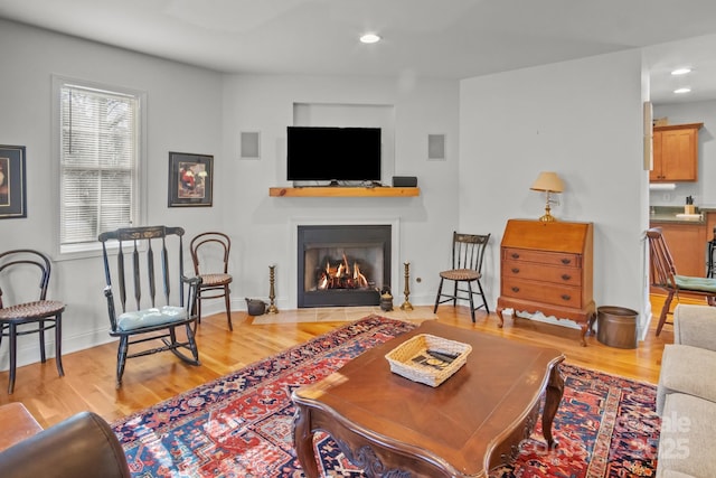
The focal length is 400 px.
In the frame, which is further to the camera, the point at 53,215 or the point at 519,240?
the point at 519,240

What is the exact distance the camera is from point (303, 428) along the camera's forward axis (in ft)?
5.34

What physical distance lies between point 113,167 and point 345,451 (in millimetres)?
3367

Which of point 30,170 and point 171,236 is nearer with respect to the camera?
point 30,170

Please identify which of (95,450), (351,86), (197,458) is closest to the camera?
(95,450)

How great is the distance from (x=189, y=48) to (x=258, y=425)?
317 cm

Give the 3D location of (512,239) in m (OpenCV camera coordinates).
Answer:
(1.49, 0.00, 3.86)

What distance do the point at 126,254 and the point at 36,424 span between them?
269cm

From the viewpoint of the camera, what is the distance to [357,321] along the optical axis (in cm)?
407

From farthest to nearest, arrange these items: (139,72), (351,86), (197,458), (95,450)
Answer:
(351,86)
(139,72)
(197,458)
(95,450)

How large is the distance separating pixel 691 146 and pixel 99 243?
705cm

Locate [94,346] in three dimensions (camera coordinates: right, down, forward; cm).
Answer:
(-227, 92, 346)

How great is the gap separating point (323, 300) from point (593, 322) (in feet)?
8.92

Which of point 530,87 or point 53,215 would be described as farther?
point 530,87

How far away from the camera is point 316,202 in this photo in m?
4.54

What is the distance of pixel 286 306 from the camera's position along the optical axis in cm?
454

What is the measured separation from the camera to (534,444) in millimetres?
2055

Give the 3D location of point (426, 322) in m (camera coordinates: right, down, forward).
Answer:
(0.42, 0.51, 2.46)

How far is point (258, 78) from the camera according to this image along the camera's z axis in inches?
172

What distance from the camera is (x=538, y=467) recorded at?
1885mm

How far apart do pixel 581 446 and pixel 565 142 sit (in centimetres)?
291

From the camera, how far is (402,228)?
15.3 feet

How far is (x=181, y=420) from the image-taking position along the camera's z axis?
2270 millimetres
